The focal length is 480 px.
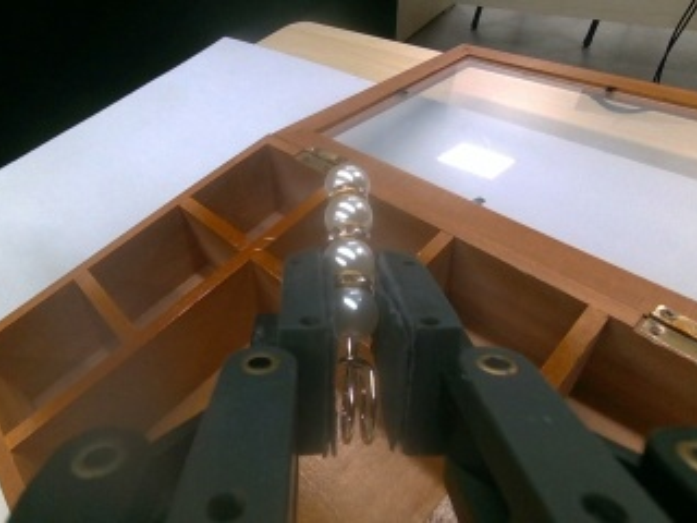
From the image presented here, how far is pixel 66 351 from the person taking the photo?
0.752ft

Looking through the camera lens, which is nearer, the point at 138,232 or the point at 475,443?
the point at 475,443

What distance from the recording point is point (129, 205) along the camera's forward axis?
329mm

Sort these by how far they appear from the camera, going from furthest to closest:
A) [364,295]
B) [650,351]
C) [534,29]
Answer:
[534,29]
[650,351]
[364,295]

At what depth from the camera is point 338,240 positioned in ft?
0.299

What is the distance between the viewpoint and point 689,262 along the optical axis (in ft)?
0.746

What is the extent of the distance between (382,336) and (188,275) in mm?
207

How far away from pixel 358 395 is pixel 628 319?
0.125m

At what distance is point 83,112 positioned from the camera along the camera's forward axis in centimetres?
73.5

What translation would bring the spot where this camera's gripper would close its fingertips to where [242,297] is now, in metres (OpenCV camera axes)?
(-0.048, 0.010, 0.104)

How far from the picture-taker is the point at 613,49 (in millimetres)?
1524

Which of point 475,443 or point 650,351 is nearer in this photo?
point 475,443

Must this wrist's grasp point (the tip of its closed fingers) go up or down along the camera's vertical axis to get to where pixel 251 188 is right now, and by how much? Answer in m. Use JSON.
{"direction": "up", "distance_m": 0.049}

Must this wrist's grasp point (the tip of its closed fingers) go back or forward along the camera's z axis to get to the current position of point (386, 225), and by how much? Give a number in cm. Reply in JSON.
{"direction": "forward", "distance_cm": 11.6}

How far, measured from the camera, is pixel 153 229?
0.775ft

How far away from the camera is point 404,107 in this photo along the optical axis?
358mm

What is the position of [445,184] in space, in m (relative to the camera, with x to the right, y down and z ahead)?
(0.058, -0.047, 0.295)

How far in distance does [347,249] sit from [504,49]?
1770 millimetres

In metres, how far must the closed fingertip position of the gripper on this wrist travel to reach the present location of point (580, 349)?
0.095

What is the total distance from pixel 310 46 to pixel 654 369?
44.0cm

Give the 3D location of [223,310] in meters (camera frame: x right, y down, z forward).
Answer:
(-0.057, 0.022, 0.211)

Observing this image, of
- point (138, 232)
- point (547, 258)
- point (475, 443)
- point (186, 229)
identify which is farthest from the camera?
point (186, 229)

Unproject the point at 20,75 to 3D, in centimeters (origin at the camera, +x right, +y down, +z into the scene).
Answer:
(-48.2, -27.5, 65.1)

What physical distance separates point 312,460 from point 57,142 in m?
0.374

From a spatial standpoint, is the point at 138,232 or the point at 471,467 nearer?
the point at 471,467

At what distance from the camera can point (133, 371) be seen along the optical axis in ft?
0.617
